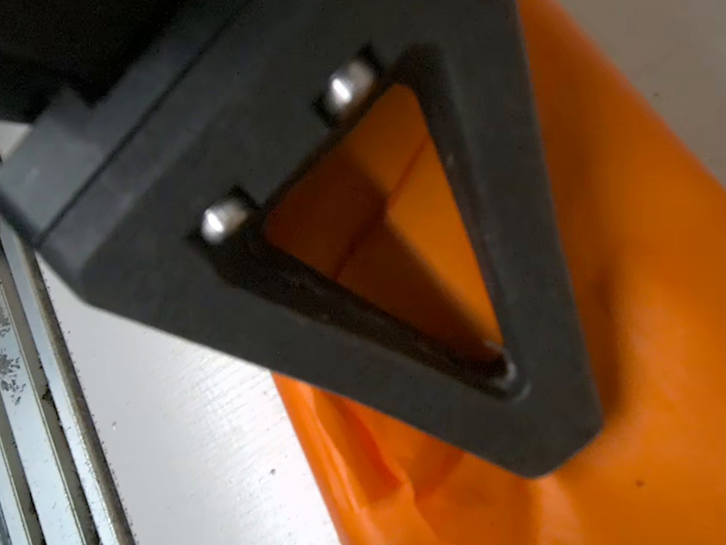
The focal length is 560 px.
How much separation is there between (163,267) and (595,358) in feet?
0.23

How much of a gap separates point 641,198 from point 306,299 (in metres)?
0.06

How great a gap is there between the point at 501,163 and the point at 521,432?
39 mm

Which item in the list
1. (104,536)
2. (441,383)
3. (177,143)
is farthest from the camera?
(104,536)

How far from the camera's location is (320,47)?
0.201 feet

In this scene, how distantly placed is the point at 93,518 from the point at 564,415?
25.5cm

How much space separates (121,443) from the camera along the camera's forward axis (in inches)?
10.13

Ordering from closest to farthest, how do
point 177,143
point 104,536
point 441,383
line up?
point 177,143 < point 441,383 < point 104,536

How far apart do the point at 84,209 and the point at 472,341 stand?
0.06 m

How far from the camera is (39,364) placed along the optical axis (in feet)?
0.93

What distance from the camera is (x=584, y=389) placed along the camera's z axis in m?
0.09

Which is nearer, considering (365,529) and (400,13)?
(400,13)

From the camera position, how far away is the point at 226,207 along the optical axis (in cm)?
6.7

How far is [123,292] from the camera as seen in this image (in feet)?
0.22

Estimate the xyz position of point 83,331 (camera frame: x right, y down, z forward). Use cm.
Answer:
(-14.7, 2.9, 27.5)

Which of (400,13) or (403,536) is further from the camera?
(403,536)

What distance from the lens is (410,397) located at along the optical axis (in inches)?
3.24

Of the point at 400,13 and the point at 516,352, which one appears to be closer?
the point at 400,13

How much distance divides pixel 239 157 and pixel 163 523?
231 millimetres

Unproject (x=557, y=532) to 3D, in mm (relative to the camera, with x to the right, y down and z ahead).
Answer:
(31, 40, 91)

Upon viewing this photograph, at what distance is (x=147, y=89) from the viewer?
2.43 inches

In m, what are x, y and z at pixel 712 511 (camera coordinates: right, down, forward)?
(0.052, 0.034, 0.086)

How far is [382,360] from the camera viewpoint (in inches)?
3.14
